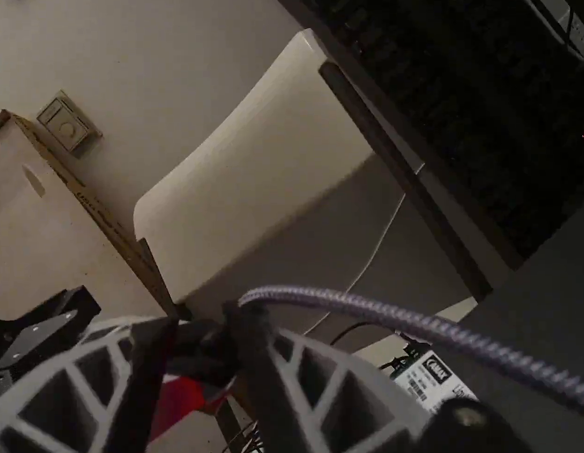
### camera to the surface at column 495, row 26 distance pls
88.0 cm

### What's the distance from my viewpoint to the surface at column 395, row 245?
105.6 cm

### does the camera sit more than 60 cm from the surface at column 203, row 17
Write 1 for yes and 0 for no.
1

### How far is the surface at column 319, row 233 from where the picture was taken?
104.0 cm

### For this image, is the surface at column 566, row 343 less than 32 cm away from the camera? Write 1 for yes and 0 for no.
1

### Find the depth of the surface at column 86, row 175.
96.1 cm

